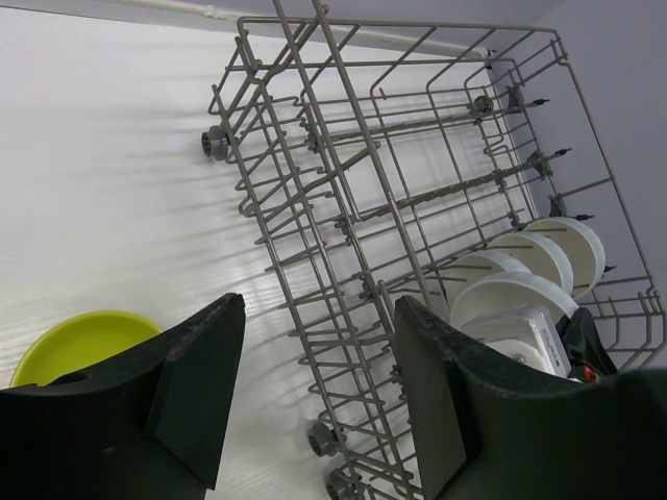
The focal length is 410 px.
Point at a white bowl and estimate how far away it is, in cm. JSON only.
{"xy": [577, 240], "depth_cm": 53.5}
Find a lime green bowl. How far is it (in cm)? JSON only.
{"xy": [87, 339], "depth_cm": 31.1}
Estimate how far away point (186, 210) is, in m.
0.41
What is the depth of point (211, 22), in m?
0.48
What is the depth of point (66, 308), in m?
0.34
